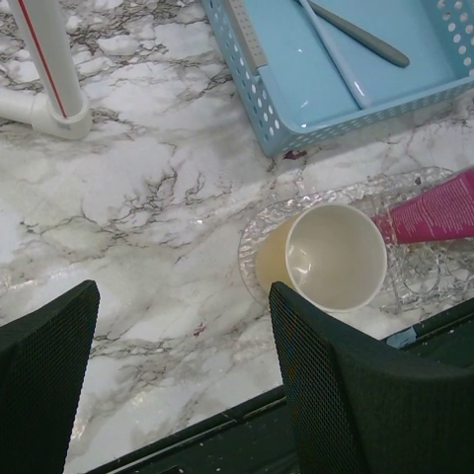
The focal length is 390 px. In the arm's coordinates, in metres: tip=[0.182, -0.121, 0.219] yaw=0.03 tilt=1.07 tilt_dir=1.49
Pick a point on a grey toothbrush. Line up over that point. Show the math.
Grey toothbrush: at (362, 37)
Spot straight below the gripper: (148, 303)
Gap right in the picture ≈ 0.228 m
Gap up in the picture ≈ 0.292 m
Picture right, in the arm's axes = (cos(yaw), sin(yaw)) = (cos(0.03), sin(0.03)) = (1.000, 0.030)
Picture up, in the arm's axes = (-sin(yaw), cos(yaw)) = (-0.030, 1.000)
Move = gap right × picture right + gap up × picture up = 0.228 × (1.000, 0.030) + 0.292 × (-0.030, 1.000) = (0.219, 0.299) m
New position = tip + move = (0.182, -0.121) + (0.219, 0.299) = (0.401, 0.178) m
Length of the move = √(0.219² + 0.299²) = 0.371 m
Lined up before moving (within 0.02 m)? 0.371 ≥ 0.02, so no
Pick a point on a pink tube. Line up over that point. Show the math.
Pink tube: at (455, 209)
Spot straight below the gripper: (148, 303)
Gap right in the picture ≈ 0.202 m
Gap up in the picture ≈ 0.061 m
Picture right, in the arm's axes = (cos(yaw), sin(yaw)) = (cos(0.03), sin(0.03)) = (1.000, 0.030)
Picture up, in the arm's axes = (-sin(yaw), cos(yaw)) = (-0.030, 1.000)
Move = gap right × picture right + gap up × picture up = 0.202 × (1.000, 0.030) + 0.061 × (-0.030, 1.000) = (0.200, 0.067) m
New position = tip + move = (0.182, -0.121) + (0.200, 0.067) = (0.382, -0.054) m
Length of the move = √(0.200² + 0.067²) = 0.211 m
Lined up before moving (within 0.02 m)? 0.211 ≥ 0.02, so no
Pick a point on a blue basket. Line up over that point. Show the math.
Blue basket: at (299, 104)
Spot straight below the gripper: (148, 303)
Gap right in the picture ≈ 0.153 m
Gap up in the picture ≈ 0.208 m
Picture right, in the arm's axes = (cos(yaw), sin(yaw)) = (cos(0.03), sin(0.03)) = (1.000, 0.030)
Picture up, in the arm's axes = (-sin(yaw), cos(yaw)) = (-0.030, 1.000)
Move = gap right × picture right + gap up × picture up = 0.153 × (1.000, 0.030) + 0.208 × (-0.030, 1.000) = (0.147, 0.213) m
New position = tip + move = (0.182, -0.121) + (0.147, 0.213) = (0.329, 0.092) m
Length of the move = √(0.147² + 0.213²) = 0.259 m
Lined up before moving (within 0.02 m)? 0.259 ≥ 0.02, so no
